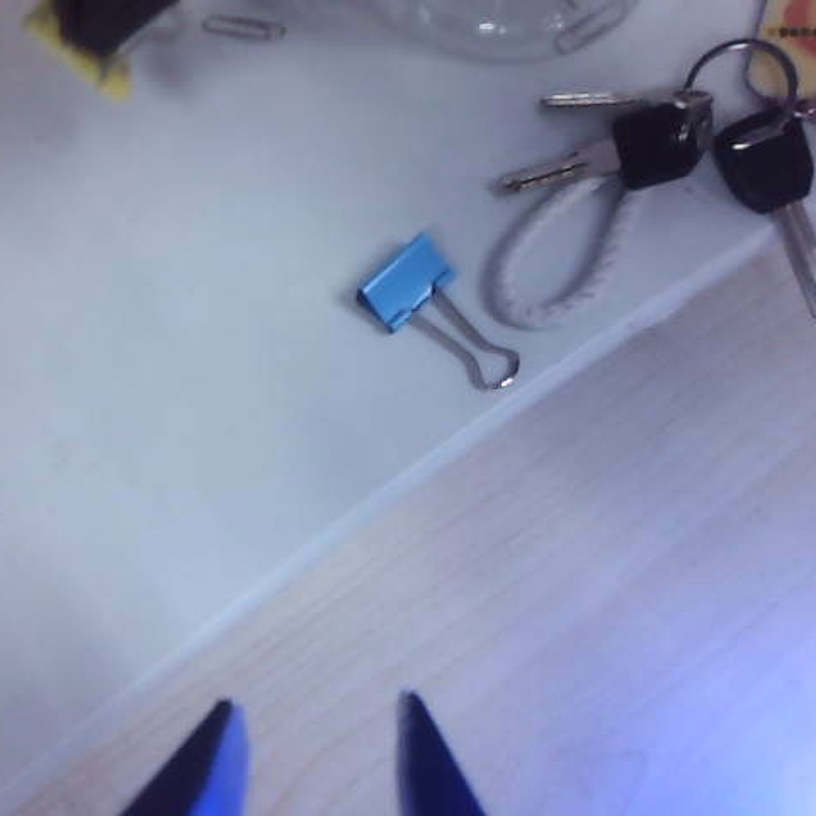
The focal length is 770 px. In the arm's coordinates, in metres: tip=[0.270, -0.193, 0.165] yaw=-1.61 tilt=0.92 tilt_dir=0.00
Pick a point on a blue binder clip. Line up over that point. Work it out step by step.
Blue binder clip: pixel (408, 288)
Where the gripper would land: (384, 739)
Offset right in the image ≈ 0.007 m
Offset up in the image ≈ 0.113 m
Image right, in the arm's axes = (cos(yaw), sin(yaw)) = (cos(-1.61), sin(-1.61)) = (-0.039, -0.999)
Image up, in the arm's axes = (-sin(yaw), cos(yaw)) = (0.999, -0.039)
Move = offset right × image right + offset up × image up = 0.007 × (-0.039, -0.999) + 0.113 × (0.999, -0.039) = (0.113, -0.011) m
Goal = tip + move = (0.270, -0.193) + (0.113, -0.011) = (0.383, -0.204) m
Distance to move = √(0.113² + (-0.011)²) = 0.114 m
Already lined up (within 0.02 m)? 0.114 ≥ 0.02, so no
